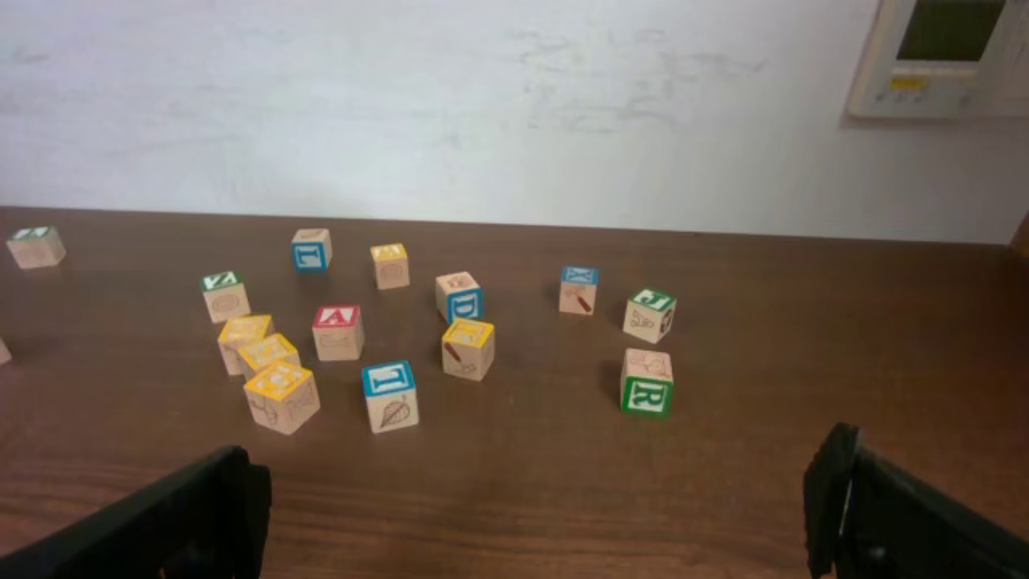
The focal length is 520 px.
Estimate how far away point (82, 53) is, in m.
0.549
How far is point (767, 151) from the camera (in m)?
0.566
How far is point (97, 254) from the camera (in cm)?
53.4
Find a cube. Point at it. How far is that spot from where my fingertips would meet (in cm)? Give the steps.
Where the fingertips would meet: pixel (508, 479), depth ≈ 9.5 cm
Cube: pixel (388, 378), depth ≈ 32.9 cm
Forward = object depth - fingertip depth = 32.9 - 9.5 = 23.4 cm
Right of the fingertips ≈ -7.6 cm
Down from the fingertips ≈ 2.3 cm
Total distance = √(forward² + right² + down²) = √(23.4² + (-7.6)² + 2.3²) = 24.7 cm
